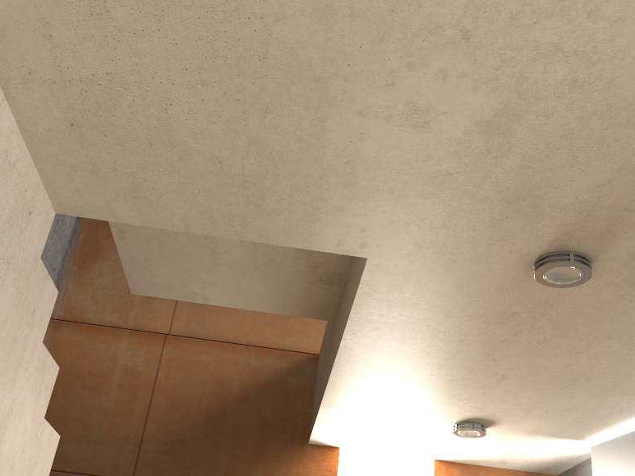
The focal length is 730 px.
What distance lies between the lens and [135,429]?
4.49 meters

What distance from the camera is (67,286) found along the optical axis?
5017mm

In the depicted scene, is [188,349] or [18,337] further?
[188,349]

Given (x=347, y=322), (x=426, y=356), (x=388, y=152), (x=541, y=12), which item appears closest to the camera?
(x=541, y=12)

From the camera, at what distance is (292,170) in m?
1.98

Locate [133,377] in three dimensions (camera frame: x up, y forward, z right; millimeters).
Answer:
(-880, 4644, -1161)

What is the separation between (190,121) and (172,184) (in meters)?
0.32

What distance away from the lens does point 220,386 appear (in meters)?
4.66

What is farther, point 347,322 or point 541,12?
point 347,322

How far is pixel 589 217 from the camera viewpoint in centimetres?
201

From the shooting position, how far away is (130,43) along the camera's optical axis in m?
1.63

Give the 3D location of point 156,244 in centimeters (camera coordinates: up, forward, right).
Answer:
(-3, 309, -68)

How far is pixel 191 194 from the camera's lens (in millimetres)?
2143

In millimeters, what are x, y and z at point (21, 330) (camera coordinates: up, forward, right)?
(-274, 2189, -874)

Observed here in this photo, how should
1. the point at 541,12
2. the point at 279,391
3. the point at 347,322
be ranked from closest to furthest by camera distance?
the point at 541,12 < the point at 347,322 < the point at 279,391

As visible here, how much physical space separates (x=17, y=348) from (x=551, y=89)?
165 centimetres

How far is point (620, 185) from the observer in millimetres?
1861

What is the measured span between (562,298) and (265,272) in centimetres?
130

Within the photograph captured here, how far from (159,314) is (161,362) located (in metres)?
0.39

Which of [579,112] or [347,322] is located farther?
[347,322]

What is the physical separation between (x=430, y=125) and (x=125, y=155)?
839mm

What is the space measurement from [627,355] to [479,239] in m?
1.07

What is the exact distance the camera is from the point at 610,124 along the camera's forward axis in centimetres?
166
